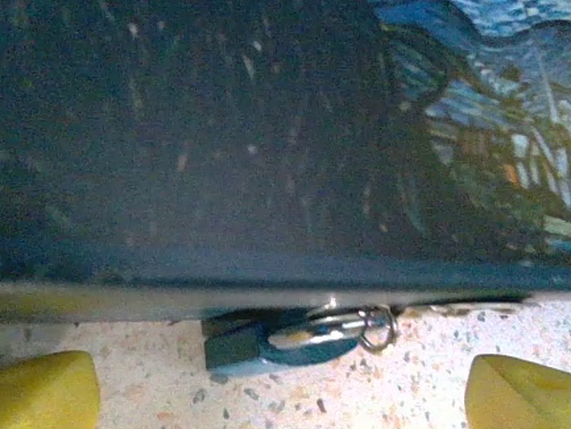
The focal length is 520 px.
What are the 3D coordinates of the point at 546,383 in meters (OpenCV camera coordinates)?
(0.040, 0.026, 0.080)

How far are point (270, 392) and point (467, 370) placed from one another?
0.236ft

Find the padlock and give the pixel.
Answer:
[277, 342]

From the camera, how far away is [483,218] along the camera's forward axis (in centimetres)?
6.1

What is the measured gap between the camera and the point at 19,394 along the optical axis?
0.074m

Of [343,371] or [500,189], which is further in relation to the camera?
[343,371]

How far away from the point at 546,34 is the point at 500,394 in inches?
2.29

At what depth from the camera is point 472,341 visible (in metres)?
0.167

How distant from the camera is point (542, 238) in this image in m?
0.067

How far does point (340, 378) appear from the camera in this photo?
135 millimetres

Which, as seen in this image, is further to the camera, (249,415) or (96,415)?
(249,415)

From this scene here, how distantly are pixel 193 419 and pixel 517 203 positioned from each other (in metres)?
0.081

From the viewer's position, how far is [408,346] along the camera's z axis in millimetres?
151

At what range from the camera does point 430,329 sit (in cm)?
15.8

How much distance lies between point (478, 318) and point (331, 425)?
69 millimetres

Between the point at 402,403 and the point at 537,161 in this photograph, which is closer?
the point at 537,161

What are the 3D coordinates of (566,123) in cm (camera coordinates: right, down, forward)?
(4.3, -1.4, 7.9)

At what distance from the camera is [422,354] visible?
153 millimetres
